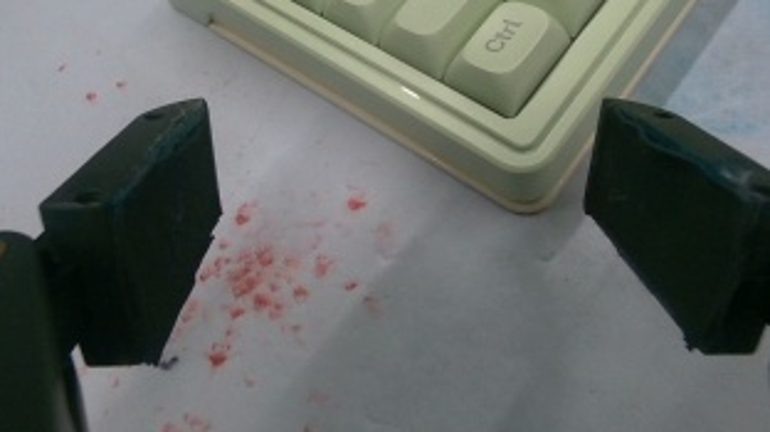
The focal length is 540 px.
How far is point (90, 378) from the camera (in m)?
0.136
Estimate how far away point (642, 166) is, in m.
0.088
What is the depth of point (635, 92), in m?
0.128
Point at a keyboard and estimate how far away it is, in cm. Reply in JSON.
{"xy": [467, 1], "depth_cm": 11.7}
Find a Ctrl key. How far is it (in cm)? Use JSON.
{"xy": [499, 67], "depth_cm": 10.8}
